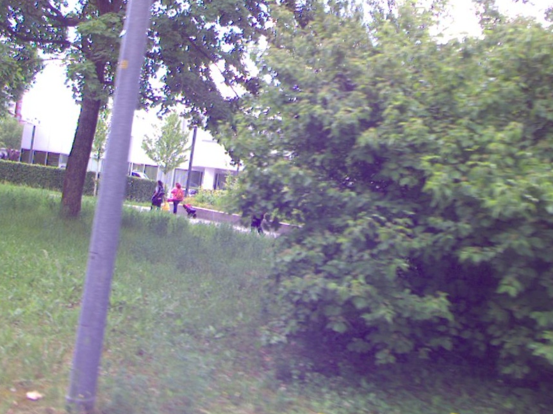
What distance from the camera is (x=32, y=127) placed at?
227 ft

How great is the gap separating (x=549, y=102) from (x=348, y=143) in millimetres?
1693

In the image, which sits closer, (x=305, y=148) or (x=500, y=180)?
(x=500, y=180)

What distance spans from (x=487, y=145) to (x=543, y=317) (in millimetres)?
1237

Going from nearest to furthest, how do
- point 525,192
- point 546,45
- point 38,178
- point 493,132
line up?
point 525,192 → point 493,132 → point 546,45 → point 38,178

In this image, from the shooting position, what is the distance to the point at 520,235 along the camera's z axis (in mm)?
4396

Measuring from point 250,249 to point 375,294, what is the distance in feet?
28.1

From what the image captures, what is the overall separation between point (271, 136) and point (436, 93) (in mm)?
1661

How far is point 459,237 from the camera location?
4.98 m

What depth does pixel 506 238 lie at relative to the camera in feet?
14.5

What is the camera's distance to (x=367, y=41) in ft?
21.9

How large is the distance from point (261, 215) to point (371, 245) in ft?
3.81

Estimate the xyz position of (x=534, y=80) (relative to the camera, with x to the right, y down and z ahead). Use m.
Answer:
(2.23, -1.05, 5.46)

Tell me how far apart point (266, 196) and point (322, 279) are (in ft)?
3.44

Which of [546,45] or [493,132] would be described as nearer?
[493,132]

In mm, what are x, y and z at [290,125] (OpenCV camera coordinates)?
(120, -681, 5409)

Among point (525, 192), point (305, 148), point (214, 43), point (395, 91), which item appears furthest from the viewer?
point (214, 43)

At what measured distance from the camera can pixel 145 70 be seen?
3.66 metres

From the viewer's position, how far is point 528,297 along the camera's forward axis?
189 inches

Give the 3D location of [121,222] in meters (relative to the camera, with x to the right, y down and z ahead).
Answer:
(-0.90, 0.08, 3.64)

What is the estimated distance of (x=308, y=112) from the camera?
212 inches

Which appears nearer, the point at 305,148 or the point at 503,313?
the point at 503,313

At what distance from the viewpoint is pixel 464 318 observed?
5.81 metres
